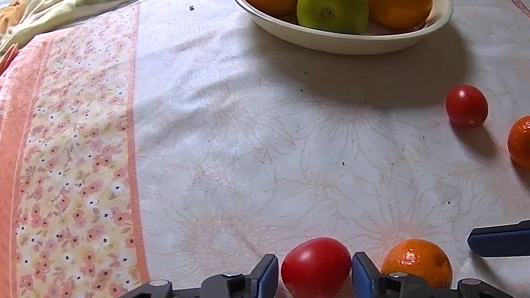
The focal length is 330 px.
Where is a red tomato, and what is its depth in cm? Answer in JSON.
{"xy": [314, 270], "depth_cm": 15.0}
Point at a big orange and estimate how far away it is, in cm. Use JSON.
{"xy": [421, 258], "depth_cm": 14.9}
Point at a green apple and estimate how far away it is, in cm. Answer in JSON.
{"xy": [334, 4], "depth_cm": 20.9}
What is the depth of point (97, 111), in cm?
21.4
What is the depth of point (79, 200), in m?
0.181
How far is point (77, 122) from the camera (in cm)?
20.9
